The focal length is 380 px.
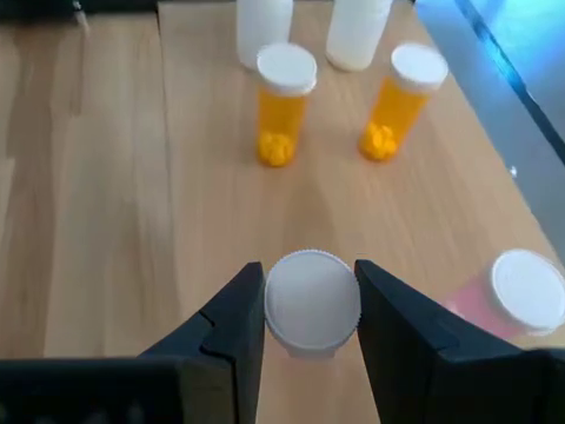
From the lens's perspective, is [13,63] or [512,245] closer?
[512,245]

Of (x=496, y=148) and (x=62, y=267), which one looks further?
(x=62, y=267)

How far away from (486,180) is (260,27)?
15.7 centimetres

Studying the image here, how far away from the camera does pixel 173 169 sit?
20.4cm

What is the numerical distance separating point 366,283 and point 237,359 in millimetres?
41

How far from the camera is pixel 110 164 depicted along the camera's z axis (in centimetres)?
37.2

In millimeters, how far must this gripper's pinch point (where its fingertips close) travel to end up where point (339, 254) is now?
77

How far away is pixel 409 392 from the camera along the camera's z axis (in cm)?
6.9

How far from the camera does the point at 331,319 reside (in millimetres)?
92

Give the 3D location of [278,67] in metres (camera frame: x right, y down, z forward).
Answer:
(-0.002, -0.062, 0.164)

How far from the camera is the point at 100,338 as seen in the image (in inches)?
11.41

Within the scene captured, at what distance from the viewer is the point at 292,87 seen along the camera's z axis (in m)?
0.161

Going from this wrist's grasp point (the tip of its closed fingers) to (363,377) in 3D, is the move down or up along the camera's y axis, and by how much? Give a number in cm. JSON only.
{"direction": "down", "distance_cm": 5.1}

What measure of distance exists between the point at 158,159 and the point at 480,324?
326 mm

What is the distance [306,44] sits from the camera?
26.1 cm

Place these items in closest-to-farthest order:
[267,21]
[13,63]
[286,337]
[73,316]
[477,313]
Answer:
[286,337] < [477,313] < [267,21] < [73,316] < [13,63]

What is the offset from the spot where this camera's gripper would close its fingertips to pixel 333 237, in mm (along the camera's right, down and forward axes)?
(17, -6, 79)

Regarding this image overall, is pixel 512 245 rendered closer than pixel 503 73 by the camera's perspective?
Yes

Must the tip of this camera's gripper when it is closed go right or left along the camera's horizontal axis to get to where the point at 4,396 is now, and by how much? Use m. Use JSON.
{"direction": "left", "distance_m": 0.035}

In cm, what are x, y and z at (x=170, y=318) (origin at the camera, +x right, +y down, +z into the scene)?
(-9.0, 8.5, 30.2)

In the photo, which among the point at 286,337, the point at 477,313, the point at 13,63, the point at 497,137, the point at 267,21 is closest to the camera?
the point at 286,337

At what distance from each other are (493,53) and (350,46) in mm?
2085

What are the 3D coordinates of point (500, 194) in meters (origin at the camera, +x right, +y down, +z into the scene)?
(0.121, -0.010, 0.213)

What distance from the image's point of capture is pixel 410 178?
0.210 meters

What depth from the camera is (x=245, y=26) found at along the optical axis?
8.91 inches

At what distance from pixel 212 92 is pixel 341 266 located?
171 millimetres

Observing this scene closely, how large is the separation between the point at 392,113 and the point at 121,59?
0.377 meters
